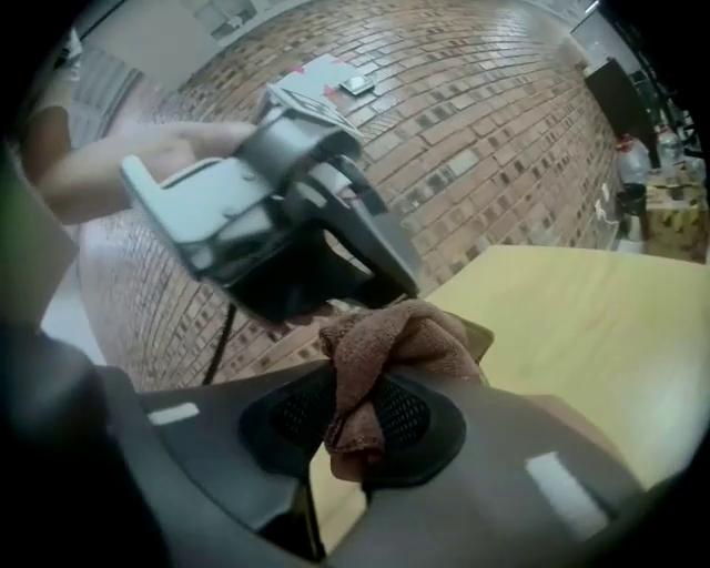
<question>In this picture, how far from the camera is the bunched brown cloth at (397, 337), in inches?</question>
<answer>2.7</answer>
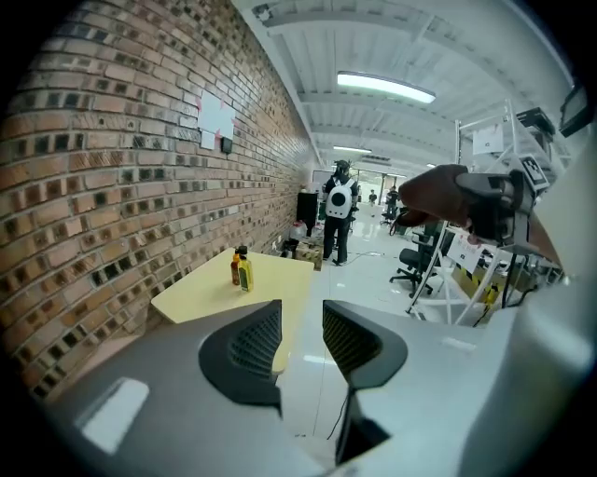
<question>In this picture, how far from the camera is the spot at pixel (199, 195), in inches?</question>
<answer>24.8</answer>
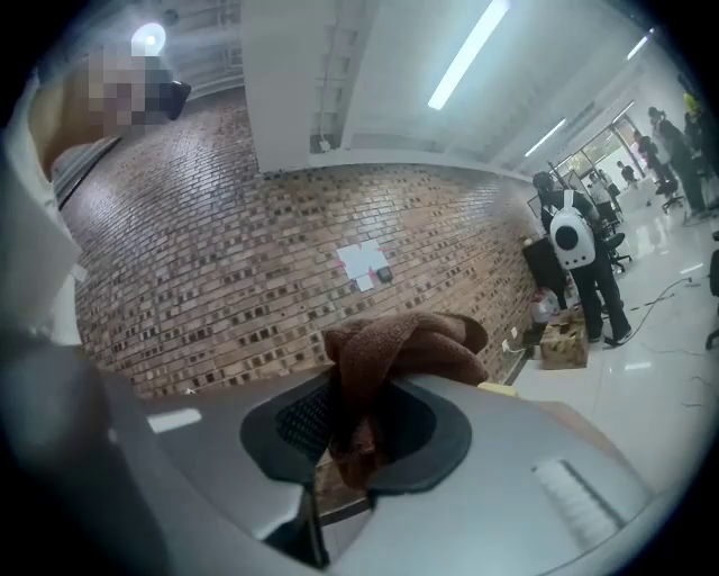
<question>In this picture, how far from the camera is the bunched brown cloth at (397, 344), in inches?</question>
<answer>3.2</answer>
